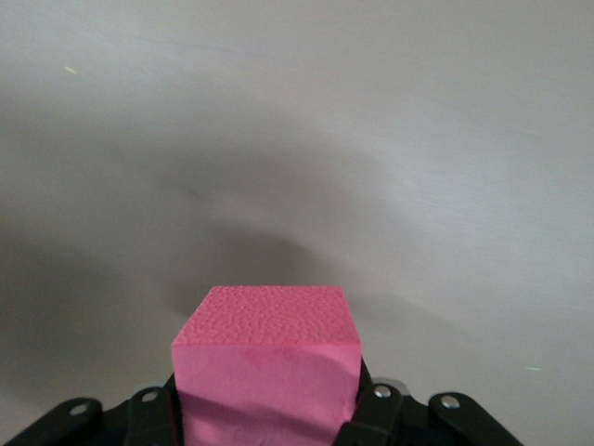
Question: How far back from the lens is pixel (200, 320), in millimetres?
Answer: 127 millimetres

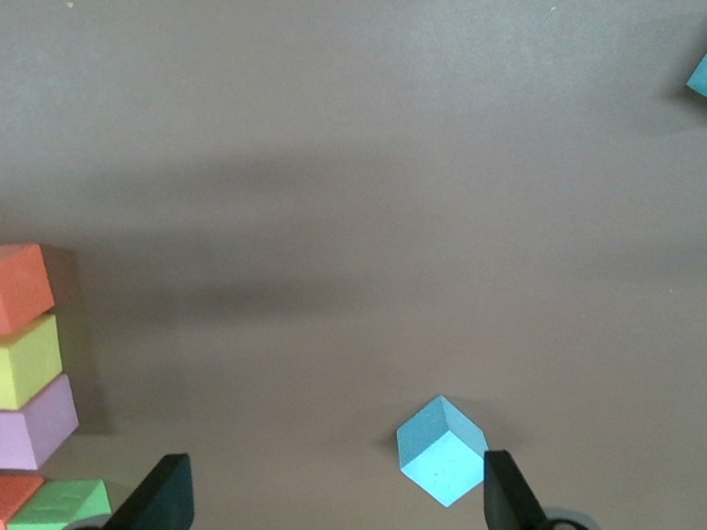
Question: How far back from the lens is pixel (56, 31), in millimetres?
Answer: 383 millimetres

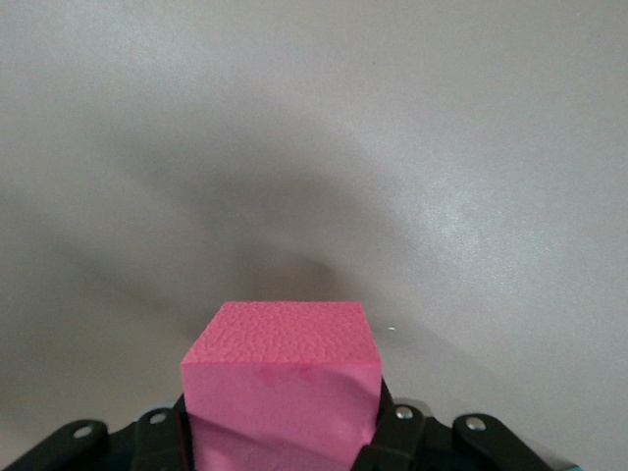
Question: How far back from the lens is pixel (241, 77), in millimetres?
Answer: 213 millimetres

